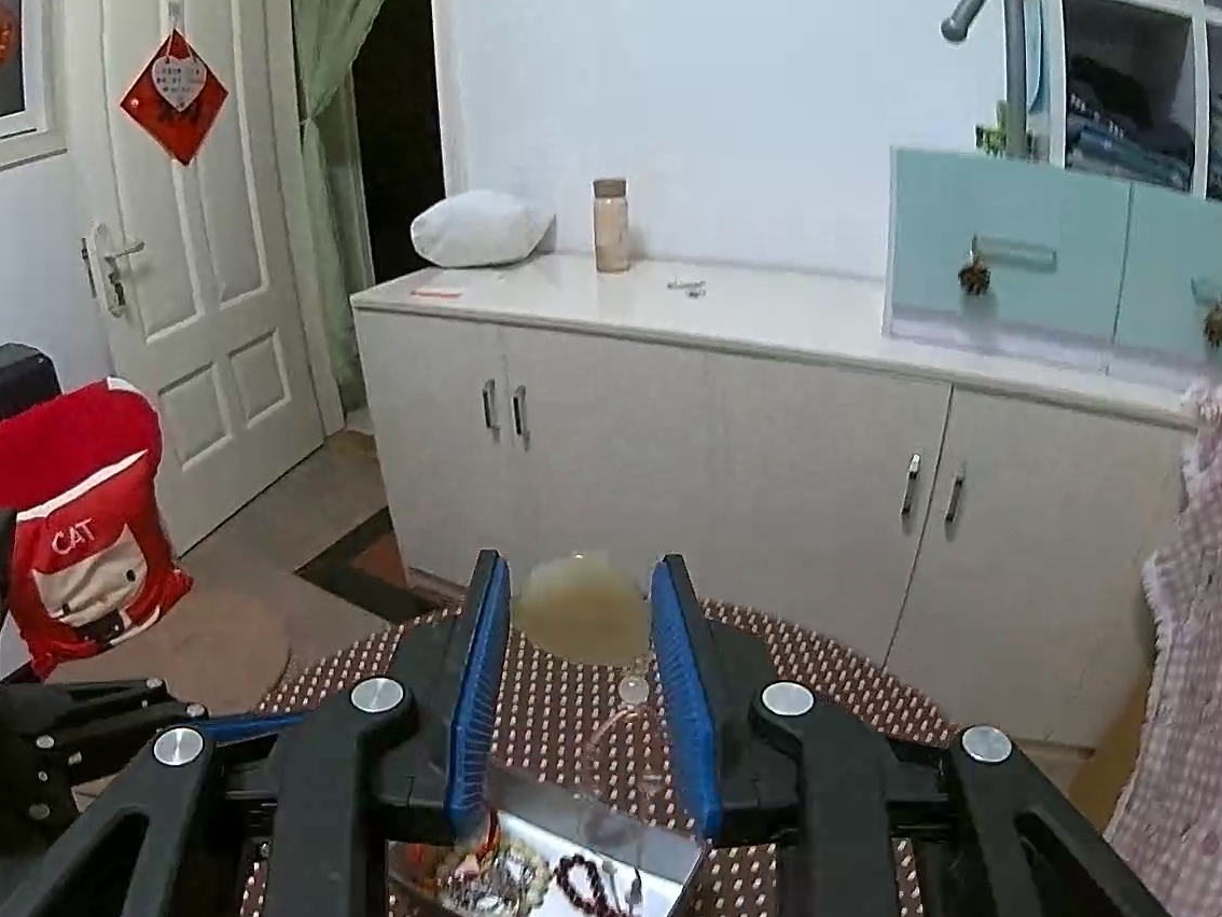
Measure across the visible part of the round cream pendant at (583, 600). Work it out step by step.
Physical size ≈ 2.1 cm
Endpoints: (575, 662), (589, 554)
Size in the image = √((589 - 575)² + (662 - 554)²) = 109 px
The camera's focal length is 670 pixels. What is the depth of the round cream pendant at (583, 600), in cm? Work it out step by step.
Depth = focal length · physical size / size in the image = 670 · 2.1 / 109 = 12.9 cm
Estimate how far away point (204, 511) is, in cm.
183.7
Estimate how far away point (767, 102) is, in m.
1.215
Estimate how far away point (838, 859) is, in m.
0.050
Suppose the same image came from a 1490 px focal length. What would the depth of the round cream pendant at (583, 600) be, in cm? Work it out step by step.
Depth = focal length · physical size / size in the image = 1490 · 2.1 / 109 = 28.7 cm
